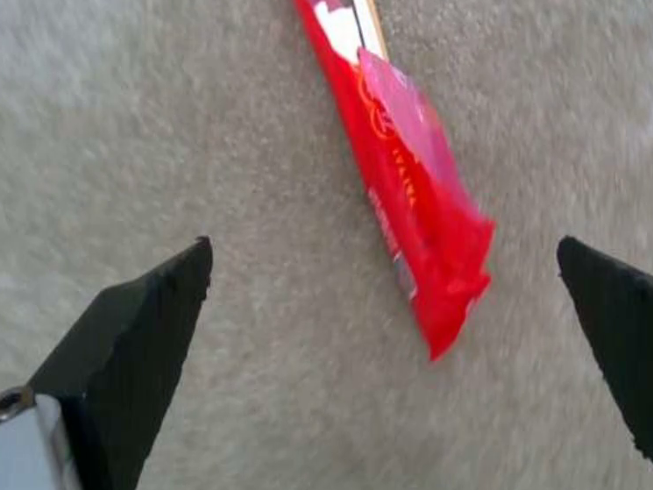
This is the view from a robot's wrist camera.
**Question:** Say how far point 633,341 is from the red wrapper at 397,167. I need it in metres. Round it.
**Answer:** Roughly 0.15 meters

**Question:** Say how far point 259,435 is from point 453,237. I need it in metres. Round it.
**Answer:** Roughly 0.14 meters

**Question:** Say how far point 310,412 is from point 574,277. I need it in metres. Round it.
**Answer:** Roughly 0.17 meters

**Question:** Say how far point 225,273 is from point 632,342. I need it in metres. Round it.
**Answer:** Roughly 0.22 meters

**Question:** camera to the red wrapper at 397,167 distance pls
I need it in metres. Round it.
**Answer:** Roughly 0.23 meters

**Question:** From where this photo was taken, how far away is point 632,342? I need it in metres. Round it.
**Answer:** Roughly 0.09 meters

**Question:** How much more remote from the camera is point 259,435 than point 633,341? I need it in metres. Round it.
**Answer:** Roughly 0.16 meters

**Question:** For point 453,237 and point 574,277, whose distance to the camera is larger?
**Answer:** Point 453,237

